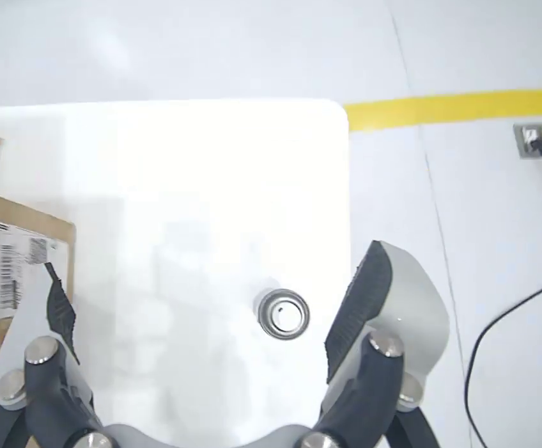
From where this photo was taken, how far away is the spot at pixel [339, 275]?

0.364 m

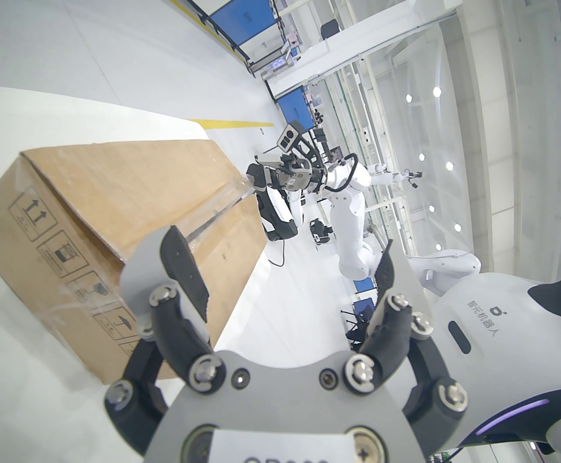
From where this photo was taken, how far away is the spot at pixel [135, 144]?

0.224 m

